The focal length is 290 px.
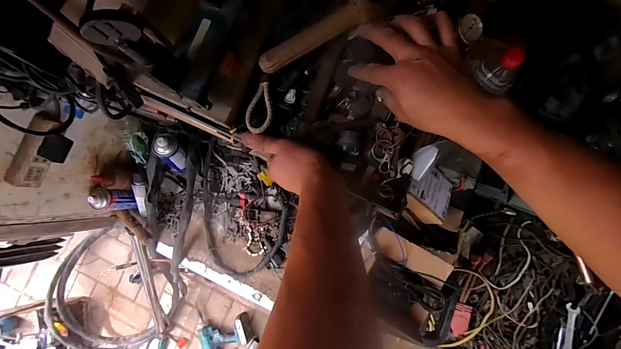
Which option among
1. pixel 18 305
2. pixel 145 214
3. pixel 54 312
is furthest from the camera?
pixel 18 305

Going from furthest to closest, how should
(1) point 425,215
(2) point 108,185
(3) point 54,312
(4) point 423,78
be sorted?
(3) point 54,312 → (2) point 108,185 → (1) point 425,215 → (4) point 423,78

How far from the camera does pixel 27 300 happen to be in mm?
1294

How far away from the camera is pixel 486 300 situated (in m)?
0.808

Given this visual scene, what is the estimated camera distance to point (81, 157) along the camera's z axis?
728mm

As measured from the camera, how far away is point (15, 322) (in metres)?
1.171

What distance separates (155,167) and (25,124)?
0.290 metres

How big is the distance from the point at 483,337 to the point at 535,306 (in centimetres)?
15.9

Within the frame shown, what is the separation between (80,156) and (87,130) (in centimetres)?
7.1

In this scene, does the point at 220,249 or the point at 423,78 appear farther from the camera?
the point at 220,249

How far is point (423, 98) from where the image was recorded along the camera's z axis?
283 millimetres

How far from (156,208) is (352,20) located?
809 millimetres

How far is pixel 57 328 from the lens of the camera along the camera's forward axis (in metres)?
1.116

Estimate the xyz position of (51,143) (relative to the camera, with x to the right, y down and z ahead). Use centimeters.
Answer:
(-53.4, -6.3, 59.4)

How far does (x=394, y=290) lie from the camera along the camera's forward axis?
0.523 meters

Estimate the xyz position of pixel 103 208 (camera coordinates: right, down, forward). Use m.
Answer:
(-0.582, 0.096, 0.813)

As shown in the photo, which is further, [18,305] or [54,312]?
[18,305]

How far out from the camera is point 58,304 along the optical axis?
1.152m

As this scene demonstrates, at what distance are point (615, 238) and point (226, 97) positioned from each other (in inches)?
15.03

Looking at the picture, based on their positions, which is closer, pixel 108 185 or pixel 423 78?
pixel 423 78

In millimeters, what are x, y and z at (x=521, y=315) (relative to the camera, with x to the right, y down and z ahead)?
(575, 383, 785)

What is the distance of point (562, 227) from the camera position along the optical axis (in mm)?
245

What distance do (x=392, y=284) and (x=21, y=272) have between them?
161.8 cm
